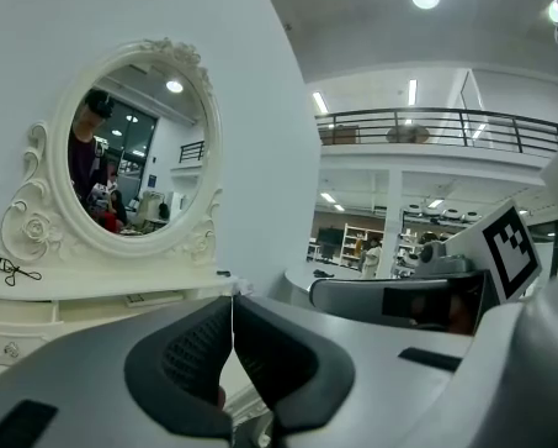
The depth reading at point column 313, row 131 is 1.8 metres.
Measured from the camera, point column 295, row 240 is 1.6 metres away.
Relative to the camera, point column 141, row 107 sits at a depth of 0.4 metres.
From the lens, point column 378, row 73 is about 3.9 metres away.
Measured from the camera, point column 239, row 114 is 0.8 metres away.
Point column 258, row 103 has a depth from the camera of 0.9 metres.
